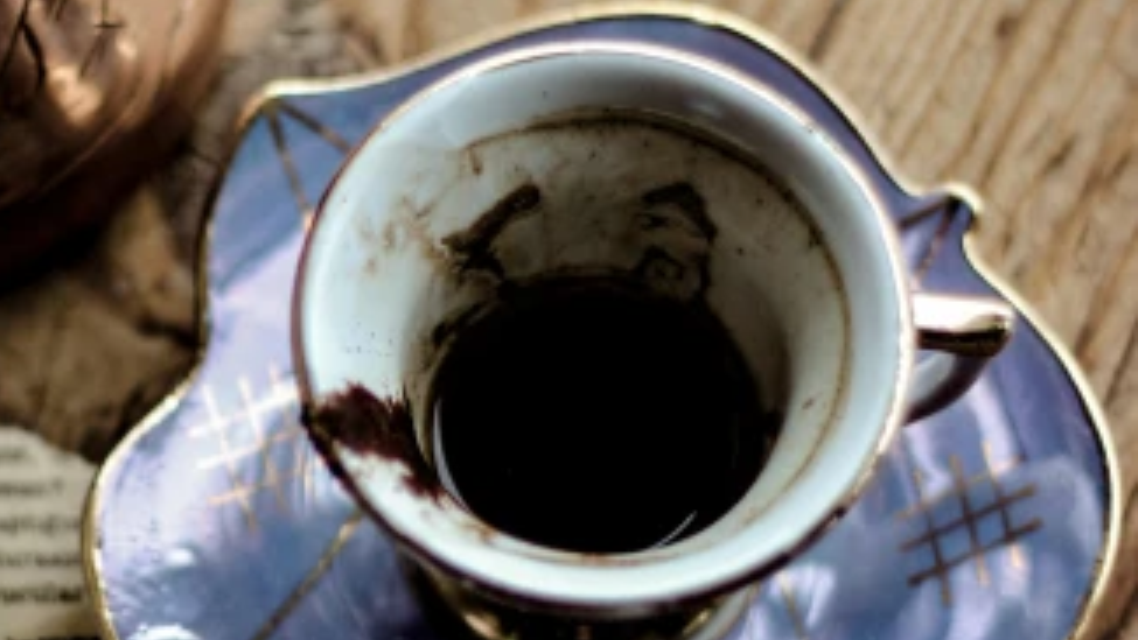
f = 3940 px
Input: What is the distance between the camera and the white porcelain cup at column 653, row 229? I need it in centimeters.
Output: 42.4
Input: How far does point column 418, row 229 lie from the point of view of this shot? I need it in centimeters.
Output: 41.4
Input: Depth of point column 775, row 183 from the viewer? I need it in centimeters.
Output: 40.9
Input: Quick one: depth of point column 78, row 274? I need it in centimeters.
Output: 47.3
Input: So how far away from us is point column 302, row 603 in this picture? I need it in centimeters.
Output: 44.7
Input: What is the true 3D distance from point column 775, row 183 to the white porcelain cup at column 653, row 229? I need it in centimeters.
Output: 1.9
